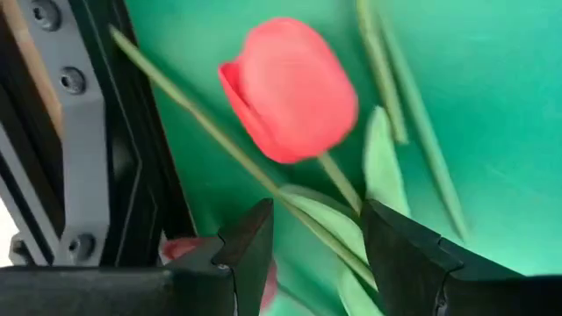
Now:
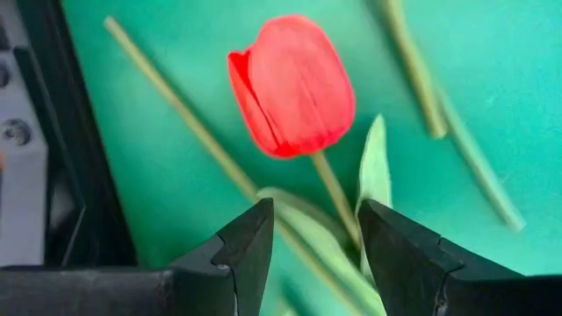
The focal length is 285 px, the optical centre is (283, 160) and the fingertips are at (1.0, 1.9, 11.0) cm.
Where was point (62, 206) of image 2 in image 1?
[122, 158]
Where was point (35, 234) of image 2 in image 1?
[100, 184]
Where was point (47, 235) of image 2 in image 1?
[111, 184]
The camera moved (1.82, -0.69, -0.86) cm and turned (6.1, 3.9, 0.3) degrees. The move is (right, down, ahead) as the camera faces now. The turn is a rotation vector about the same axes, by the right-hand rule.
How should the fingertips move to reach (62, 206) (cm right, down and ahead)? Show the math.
In image 1: (122, 158)
Lens distortion: small
Corrected for the turn = (122, 158) rotated by (-6.1, -3.9, -0.3) degrees = (94, 190)
Disparity in x = 94 - 62 = 32 px
Pixels from centre = 94 - 283 = -189 px
Depth = (focal length * move right - pixels from centre * move ahead) / disparity = (285 * 1.82 - (-189) * (-0.86)) / 32 = (518.7 - 162.54) / 32 = 356.16 / 32 = 11.1 cm
Right of the camera = (x - centre x) * depth / focal length = (62 - 283) * 11.1 / 285 = -8.6 cm
Down from the camera = (y - centre y) * depth / focal length = (206 - 160) * 11.1 / 285 = 1.8 cm
Offset = (right, down, depth) - fingertips = (-8.6, 1.8, 11.1) - (1.0, 1.9, 11.0) = (-9.6, -0.1, 0.1) cm
Would closing now pinch that exact spot? no
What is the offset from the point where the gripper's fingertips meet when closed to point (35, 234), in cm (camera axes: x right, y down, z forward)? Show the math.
In image 1: (100, 184)
Lens distortion: small
Corrected for the turn = (100, 184) rotated by (-6.1, -3.9, -0.3) degrees = (68, 218)
Disparity in x = 68 - 35 = 33 px
Pixels from centre = 68 - 283 = -215 px
Depth = (focal length * move right - pixels from centre * move ahead) / disparity = (285 * 1.82 - (-215) * (-0.86)) / 33 = (518.7 - 184.9) / 33 = 333.8 / 33 = 10.1 cm
Right of the camera = (x - centre x) * depth / focal length = (35 - 283) * 10.1 / 285 = -8.8 cm
Down from the camera = (y - centre y) * depth / focal length = (234 - 160) * 10.1 / 285 = 2.6 cm
Offset = (right, down, depth) - fingertips = (-8.8, 2.6, 10.1) - (1.0, 1.9, 11.0) = (-9.8, 0.7, -0.9) cm
Would closing now pinch that exact spot? no
